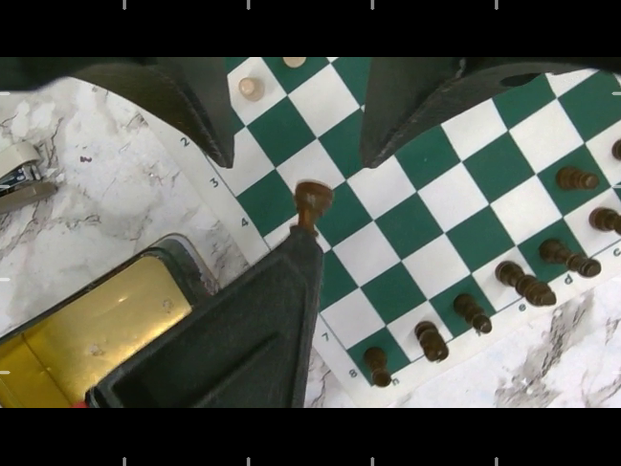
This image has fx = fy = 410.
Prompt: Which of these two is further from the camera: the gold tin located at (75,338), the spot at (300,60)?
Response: gold tin located at (75,338)

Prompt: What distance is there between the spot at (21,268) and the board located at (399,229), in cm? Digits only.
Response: 30.4

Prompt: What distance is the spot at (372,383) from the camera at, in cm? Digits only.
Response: 33.8

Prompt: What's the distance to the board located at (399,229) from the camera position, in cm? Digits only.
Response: 30.9

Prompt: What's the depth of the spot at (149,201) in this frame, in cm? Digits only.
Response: 30.9

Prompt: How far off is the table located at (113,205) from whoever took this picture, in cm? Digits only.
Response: 31.0

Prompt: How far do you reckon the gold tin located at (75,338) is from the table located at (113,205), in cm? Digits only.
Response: 11.9

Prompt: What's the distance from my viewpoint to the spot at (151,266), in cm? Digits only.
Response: 31.5

